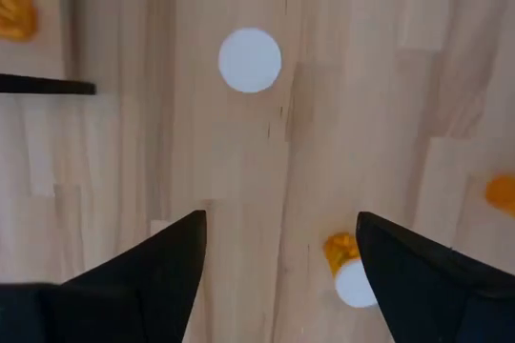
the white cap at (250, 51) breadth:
4.4 cm.
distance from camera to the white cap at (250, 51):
21.8 cm.
